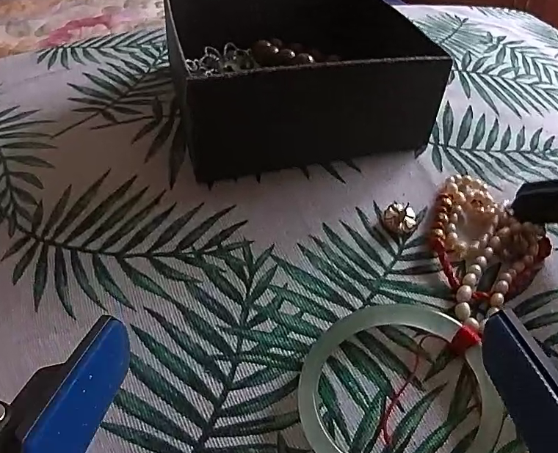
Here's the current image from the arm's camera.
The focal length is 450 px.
Looking at the surface at (27, 226) and the surface at (409, 42), what sits nearer the lens is the surface at (27, 226).
The distance from the camera to the surface at (503, 391) comes out to 92mm.
From the viewpoint of this photo, the surface at (134, 305) is 165mm away.
The z-distance from the camera to the surface at (45, 292) is 165mm.
